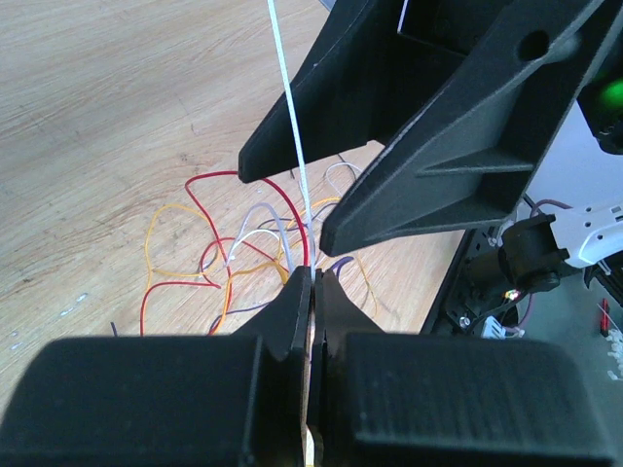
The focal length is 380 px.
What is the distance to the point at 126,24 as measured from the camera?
1.478 feet

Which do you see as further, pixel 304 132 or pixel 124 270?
pixel 124 270

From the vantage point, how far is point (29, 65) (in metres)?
0.372

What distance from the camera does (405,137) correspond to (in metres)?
0.113

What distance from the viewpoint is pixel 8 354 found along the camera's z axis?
27.9cm

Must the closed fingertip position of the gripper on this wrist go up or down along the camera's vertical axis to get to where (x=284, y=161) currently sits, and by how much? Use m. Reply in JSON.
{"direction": "up", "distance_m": 0.048}

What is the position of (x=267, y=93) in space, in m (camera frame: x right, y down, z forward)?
(-0.062, -0.195, 0.525)

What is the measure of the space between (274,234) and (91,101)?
9.25 inches

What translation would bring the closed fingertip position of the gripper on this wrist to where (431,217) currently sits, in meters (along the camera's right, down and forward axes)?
(0.050, -0.024, -0.012)

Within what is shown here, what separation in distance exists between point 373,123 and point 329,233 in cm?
9.0

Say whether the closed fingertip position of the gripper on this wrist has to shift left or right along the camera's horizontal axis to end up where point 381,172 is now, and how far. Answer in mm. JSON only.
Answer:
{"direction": "right", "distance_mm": 27}

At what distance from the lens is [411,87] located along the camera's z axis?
16.6cm

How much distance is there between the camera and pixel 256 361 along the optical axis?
34mm

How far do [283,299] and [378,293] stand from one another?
1.289 feet

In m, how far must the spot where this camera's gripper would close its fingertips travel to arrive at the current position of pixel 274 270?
0.273

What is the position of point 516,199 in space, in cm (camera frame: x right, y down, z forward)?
(7.7, -1.3, 14.3)

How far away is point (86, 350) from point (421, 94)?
0.537 ft

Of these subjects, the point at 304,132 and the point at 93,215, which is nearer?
the point at 304,132

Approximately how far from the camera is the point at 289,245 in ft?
1.457

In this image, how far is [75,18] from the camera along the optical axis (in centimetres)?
41.9

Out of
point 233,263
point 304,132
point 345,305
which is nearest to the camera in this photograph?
point 345,305

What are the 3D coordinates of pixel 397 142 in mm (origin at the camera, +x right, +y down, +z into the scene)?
(26, -27, 113)

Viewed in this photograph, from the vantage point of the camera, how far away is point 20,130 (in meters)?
0.344

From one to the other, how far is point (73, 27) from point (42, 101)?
4.31 inches

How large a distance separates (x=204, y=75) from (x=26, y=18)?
0.184 m

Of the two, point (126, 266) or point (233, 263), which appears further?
point (233, 263)

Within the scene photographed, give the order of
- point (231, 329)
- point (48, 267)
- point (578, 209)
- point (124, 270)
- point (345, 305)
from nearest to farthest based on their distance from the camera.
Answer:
1. point (345, 305)
2. point (48, 267)
3. point (124, 270)
4. point (231, 329)
5. point (578, 209)
